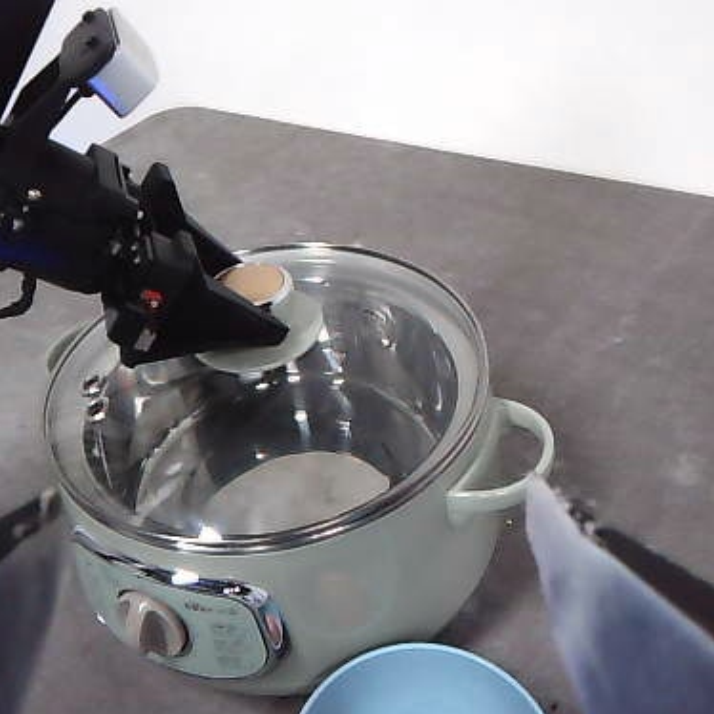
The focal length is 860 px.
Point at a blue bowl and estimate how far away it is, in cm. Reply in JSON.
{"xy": [398, 693], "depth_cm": 41.9}
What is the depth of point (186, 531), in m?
0.392
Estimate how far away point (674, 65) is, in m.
0.751
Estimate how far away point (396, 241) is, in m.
0.805
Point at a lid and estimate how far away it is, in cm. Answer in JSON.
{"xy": [189, 455], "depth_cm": 55.4}
